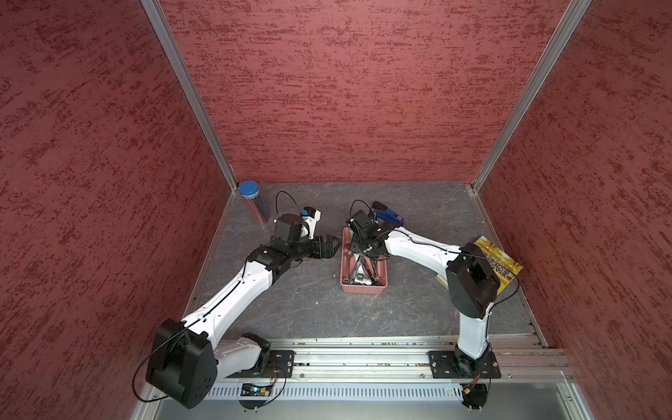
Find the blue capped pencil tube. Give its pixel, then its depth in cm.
(249, 190), 93.7 cm
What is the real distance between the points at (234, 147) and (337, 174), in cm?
47.7
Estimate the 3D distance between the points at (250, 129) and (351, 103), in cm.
42.4
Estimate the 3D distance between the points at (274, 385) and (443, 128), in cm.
107.2
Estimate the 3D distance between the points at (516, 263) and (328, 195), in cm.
80.4
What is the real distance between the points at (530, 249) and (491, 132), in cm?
48.8
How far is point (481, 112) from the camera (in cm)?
98.0
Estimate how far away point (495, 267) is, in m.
0.925
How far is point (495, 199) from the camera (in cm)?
113.6
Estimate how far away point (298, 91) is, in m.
0.912
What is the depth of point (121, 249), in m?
0.641
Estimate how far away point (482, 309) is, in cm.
49.7
